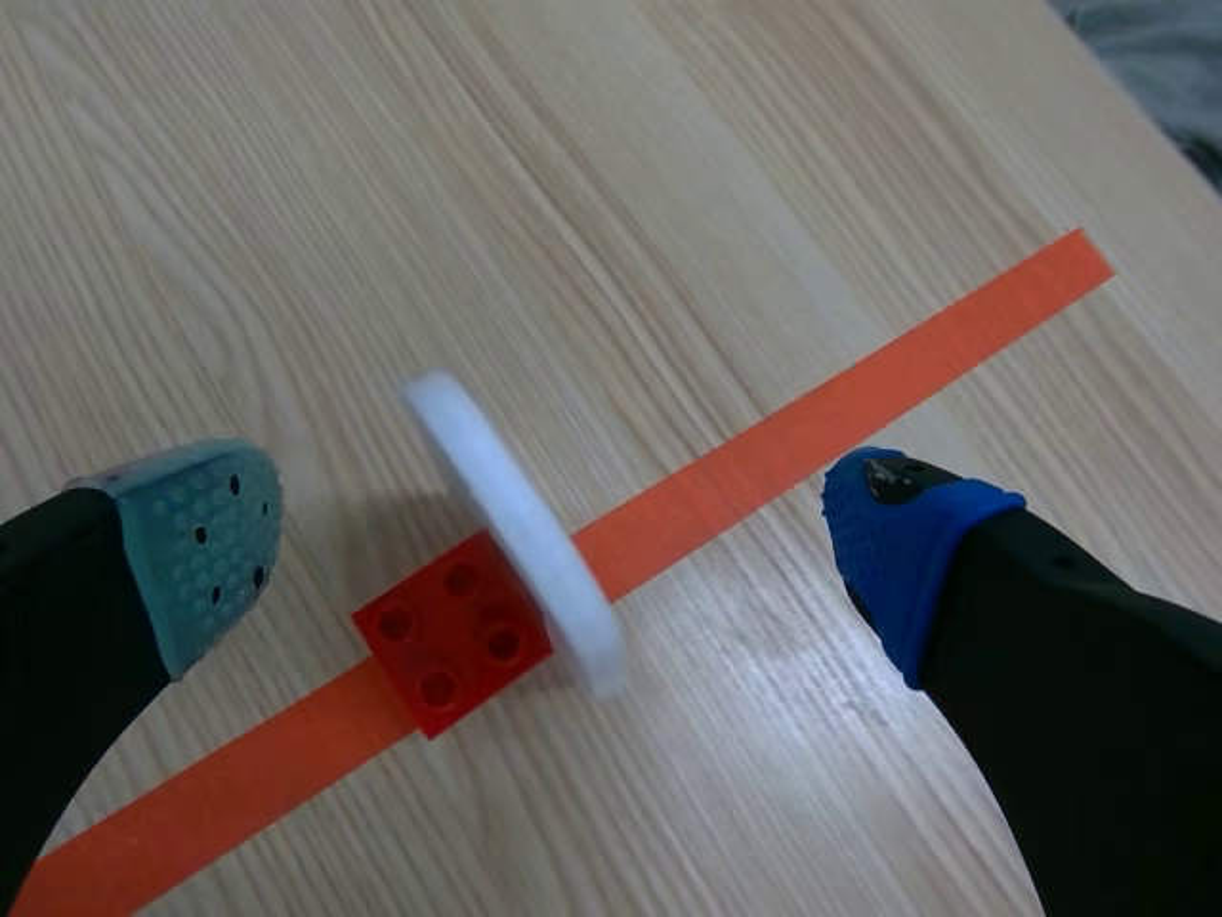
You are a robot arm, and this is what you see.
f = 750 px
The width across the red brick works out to 3.6 cm.
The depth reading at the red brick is 16.8 cm.
